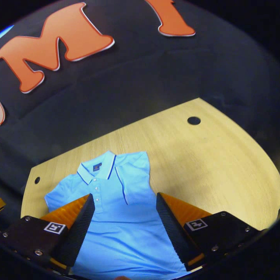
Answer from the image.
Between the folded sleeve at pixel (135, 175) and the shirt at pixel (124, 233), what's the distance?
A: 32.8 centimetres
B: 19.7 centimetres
B

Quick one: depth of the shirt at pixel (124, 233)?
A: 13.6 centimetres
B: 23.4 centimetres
B

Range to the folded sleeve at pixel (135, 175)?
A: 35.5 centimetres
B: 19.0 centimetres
A

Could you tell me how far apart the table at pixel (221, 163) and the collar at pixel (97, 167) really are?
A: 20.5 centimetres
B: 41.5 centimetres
B

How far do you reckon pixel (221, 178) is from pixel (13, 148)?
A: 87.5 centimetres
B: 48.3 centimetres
A

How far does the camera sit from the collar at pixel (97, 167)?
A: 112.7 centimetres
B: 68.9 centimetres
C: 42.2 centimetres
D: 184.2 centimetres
C

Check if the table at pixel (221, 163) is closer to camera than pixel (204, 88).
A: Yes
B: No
A

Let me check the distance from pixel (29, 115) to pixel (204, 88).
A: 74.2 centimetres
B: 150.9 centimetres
A

